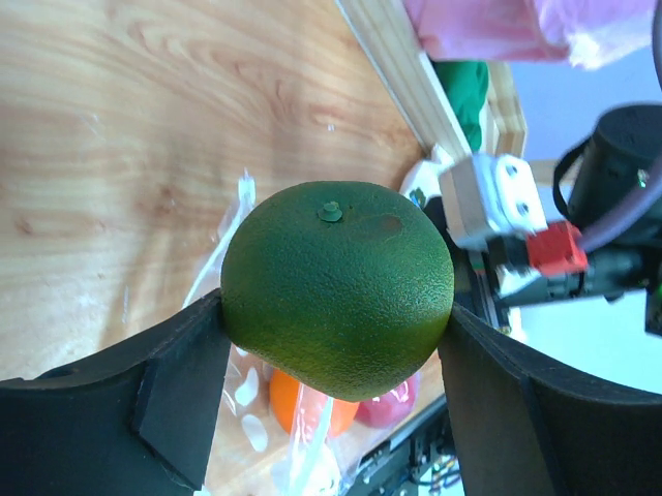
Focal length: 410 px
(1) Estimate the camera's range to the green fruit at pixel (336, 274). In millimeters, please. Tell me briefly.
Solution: The green fruit at pixel (336, 274) sits 106 millimeters from the camera.
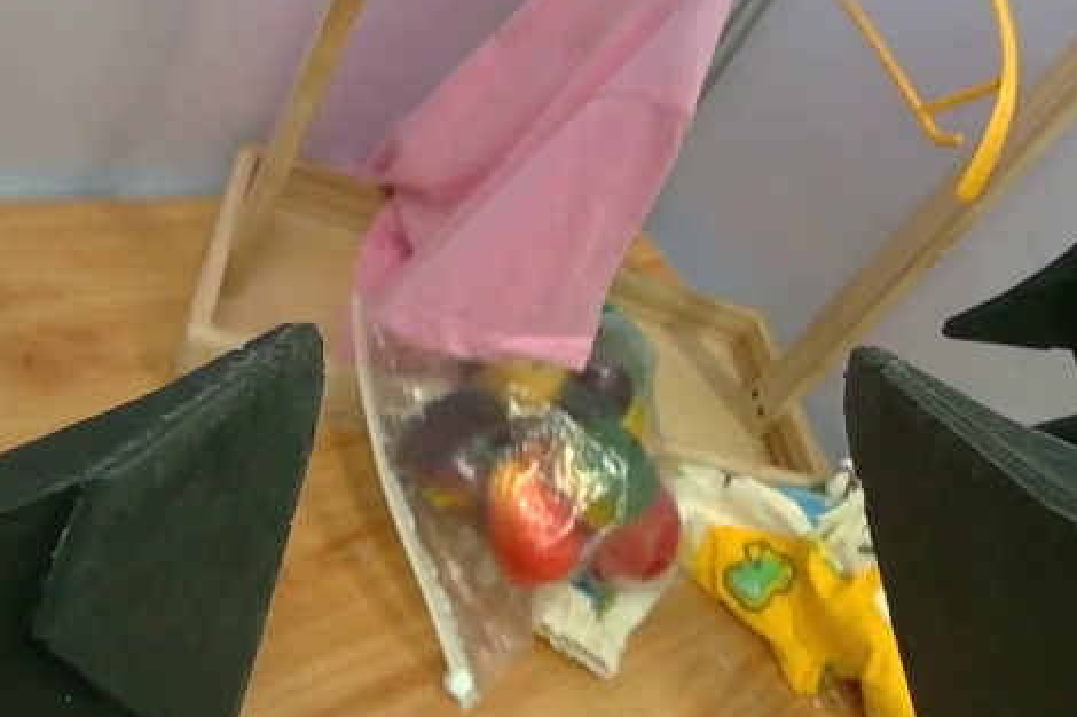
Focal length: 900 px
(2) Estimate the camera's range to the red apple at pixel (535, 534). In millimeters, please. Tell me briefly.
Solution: The red apple at pixel (535, 534) sits 562 millimeters from the camera.
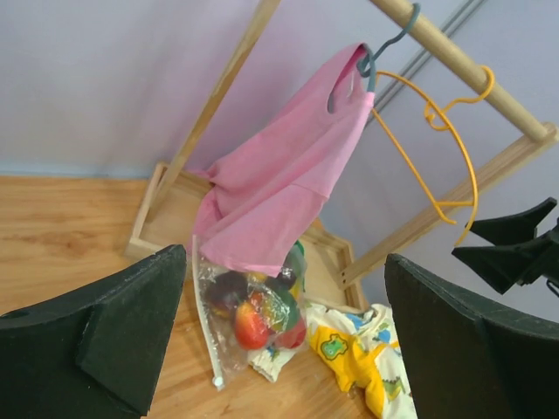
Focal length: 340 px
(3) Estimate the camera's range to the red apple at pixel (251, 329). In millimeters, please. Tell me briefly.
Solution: The red apple at pixel (251, 329) sits 577 millimeters from the camera.
